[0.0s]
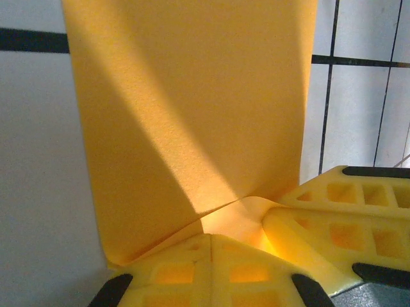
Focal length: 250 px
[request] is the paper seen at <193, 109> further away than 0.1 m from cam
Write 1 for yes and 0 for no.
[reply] 0
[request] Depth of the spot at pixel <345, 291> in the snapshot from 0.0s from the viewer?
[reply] 0.083 m
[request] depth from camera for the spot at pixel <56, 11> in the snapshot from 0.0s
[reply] 0.050 m
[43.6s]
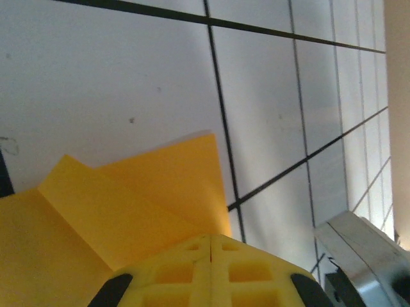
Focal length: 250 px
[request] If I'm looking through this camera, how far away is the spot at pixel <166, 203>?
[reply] 0.110 m
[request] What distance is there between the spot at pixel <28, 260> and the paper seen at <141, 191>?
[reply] 0.041 m
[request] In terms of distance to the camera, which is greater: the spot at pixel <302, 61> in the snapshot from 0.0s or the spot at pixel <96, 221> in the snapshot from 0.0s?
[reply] The spot at pixel <302, 61> in the snapshot from 0.0s
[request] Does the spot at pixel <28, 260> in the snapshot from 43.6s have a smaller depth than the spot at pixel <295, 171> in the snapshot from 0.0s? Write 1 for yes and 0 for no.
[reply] 1
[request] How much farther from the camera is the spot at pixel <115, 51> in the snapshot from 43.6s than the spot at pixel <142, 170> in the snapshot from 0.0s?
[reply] 0.024 m
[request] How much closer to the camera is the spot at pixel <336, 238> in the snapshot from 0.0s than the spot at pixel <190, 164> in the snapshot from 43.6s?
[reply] 0.023 m
